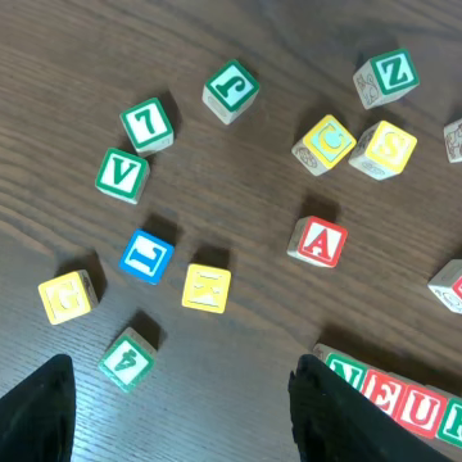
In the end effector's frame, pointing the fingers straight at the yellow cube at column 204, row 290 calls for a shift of 0.7 inches to the right and 3.7 inches down.
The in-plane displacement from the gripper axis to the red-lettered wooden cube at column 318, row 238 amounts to 3.9 inches to the right and 2.4 inches down.
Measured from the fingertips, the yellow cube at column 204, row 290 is 7.8 inches away.
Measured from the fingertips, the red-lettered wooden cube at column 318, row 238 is 8.9 inches away.
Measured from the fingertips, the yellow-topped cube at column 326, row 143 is 9.8 inches away.
